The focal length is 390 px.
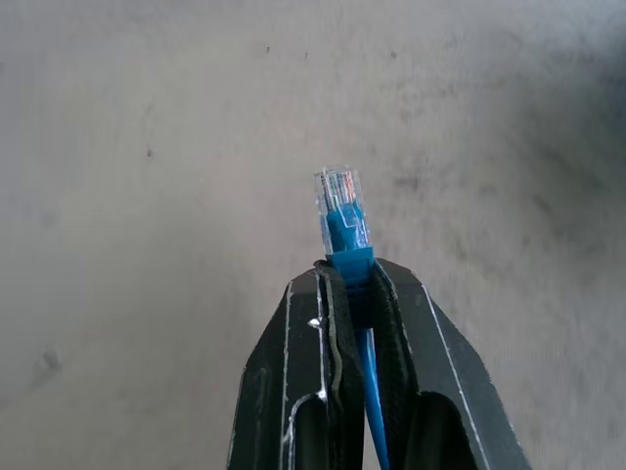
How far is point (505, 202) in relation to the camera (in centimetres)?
13.3

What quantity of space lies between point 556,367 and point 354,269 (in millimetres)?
75

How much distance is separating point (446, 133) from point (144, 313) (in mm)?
126

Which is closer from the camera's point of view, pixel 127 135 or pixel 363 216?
pixel 363 216

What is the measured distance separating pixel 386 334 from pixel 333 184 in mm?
44

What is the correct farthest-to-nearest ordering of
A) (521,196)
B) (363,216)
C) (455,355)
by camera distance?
(521,196)
(363,216)
(455,355)

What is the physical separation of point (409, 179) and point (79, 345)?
0.128 meters

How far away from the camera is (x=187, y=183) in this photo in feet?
0.482

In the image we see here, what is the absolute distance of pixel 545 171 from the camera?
13.4 centimetres

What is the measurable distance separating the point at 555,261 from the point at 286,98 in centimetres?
11.4

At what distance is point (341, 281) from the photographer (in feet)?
0.280

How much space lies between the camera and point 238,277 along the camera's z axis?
0.133m

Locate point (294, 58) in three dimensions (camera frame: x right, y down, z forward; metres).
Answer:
(-0.006, -0.074, 0.161)

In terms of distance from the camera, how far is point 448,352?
6.4 centimetres

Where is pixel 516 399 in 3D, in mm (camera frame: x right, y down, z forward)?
(62, 49, 114)

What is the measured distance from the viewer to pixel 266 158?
14.8 centimetres

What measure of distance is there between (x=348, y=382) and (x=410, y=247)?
0.258 feet

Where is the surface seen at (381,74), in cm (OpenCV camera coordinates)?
(3.0, -6.4, 15.4)

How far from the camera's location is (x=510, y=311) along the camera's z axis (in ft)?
0.400

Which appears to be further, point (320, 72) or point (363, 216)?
point (320, 72)

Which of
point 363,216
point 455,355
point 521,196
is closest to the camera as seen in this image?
point 455,355

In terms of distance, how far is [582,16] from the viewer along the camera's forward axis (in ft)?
0.490

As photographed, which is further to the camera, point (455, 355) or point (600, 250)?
point (600, 250)
